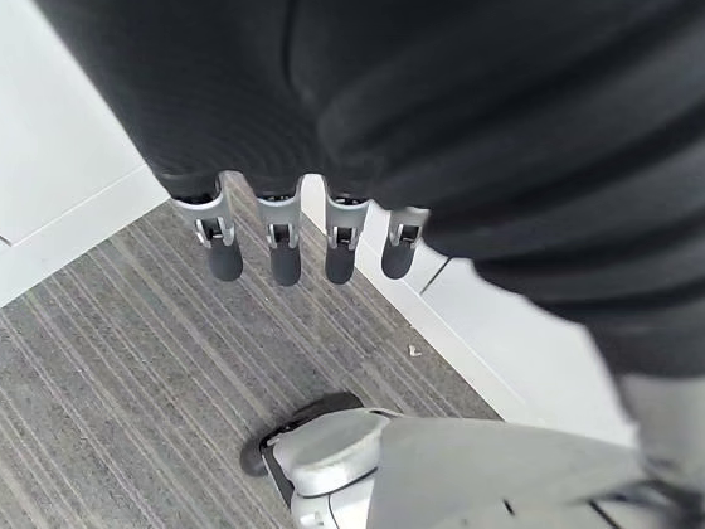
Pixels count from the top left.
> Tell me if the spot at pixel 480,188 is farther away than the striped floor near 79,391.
No.
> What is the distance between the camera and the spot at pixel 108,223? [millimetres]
575 millimetres or so.
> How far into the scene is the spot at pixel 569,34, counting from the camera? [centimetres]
It's about 4.4 centimetres away.
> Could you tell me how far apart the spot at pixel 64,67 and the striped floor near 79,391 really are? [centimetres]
Roughly 39.3 centimetres.
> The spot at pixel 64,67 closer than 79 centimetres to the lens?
Yes.
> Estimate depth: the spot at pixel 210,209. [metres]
About 0.132 metres.
